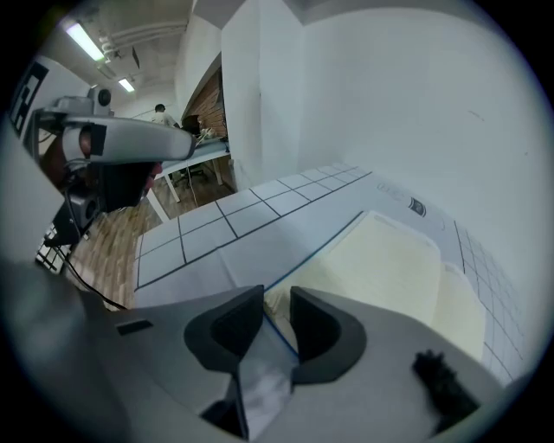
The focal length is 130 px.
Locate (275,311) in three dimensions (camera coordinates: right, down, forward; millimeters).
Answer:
(-2, 79, 101)

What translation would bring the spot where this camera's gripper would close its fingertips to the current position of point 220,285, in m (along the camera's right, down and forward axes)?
(-0.051, 0.010, 0.011)

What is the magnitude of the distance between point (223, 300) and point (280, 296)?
59 millimetres

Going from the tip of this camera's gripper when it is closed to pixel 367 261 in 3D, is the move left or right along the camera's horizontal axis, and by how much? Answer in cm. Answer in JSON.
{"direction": "right", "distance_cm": 11.4}

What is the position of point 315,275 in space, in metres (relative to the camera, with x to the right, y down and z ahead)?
(0.038, 0.056, 0.127)

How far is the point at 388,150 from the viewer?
11.49 inches

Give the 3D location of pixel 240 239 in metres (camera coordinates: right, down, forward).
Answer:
(-0.049, 0.022, 0.161)

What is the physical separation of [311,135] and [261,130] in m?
0.208

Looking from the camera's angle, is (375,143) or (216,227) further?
(375,143)

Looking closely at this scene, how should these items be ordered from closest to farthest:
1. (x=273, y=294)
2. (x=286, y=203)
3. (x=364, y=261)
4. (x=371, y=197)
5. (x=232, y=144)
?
(x=273, y=294), (x=364, y=261), (x=286, y=203), (x=371, y=197), (x=232, y=144)

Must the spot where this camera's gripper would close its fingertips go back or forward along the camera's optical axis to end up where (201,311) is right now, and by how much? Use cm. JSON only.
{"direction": "back", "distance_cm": 5.4}

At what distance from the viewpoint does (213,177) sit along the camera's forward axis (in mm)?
2158

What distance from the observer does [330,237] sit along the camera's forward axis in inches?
6.48

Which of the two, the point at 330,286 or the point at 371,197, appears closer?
the point at 330,286

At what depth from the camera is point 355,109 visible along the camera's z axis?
11.93 inches

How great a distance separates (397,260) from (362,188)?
0.196 m

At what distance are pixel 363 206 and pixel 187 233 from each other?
29.8 cm

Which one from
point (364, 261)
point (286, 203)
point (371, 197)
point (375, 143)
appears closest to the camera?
point (364, 261)

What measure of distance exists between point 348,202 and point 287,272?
178 mm

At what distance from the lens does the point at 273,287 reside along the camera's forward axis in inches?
4.63

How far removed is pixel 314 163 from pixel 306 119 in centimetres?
18.9

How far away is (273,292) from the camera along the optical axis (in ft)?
0.376

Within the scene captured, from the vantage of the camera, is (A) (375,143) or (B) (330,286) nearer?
(B) (330,286)

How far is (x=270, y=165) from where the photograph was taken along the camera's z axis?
0.536 meters

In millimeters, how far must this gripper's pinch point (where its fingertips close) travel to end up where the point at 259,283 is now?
20

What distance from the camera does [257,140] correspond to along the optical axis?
46.7 cm

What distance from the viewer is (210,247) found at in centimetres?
15.1
